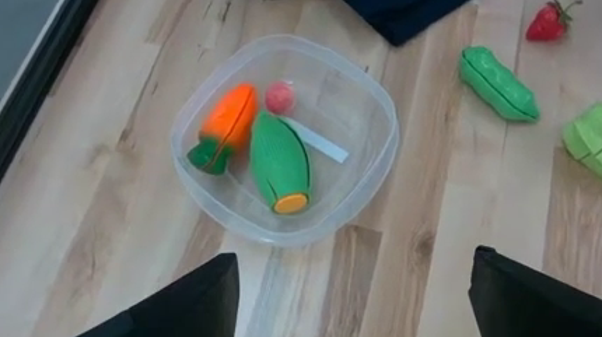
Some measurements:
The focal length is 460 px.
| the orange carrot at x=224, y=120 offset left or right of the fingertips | left by 8.4 centimeters |
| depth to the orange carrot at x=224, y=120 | 38.9 centimeters |
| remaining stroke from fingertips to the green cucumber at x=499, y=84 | 31.5 centimeters |
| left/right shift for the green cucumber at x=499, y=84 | right by 15.7 centimeters |
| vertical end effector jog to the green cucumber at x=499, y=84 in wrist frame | up by 0.8 centimeters |
